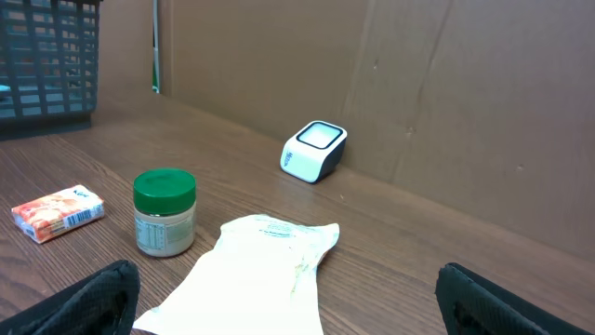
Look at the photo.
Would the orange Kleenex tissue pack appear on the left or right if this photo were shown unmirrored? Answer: left
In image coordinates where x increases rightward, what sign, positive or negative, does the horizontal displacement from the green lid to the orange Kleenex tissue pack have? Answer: negative
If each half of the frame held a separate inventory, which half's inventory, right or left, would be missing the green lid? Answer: right
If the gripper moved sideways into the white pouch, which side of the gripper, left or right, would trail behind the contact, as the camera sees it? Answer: right
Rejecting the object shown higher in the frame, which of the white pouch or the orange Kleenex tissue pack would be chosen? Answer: the white pouch
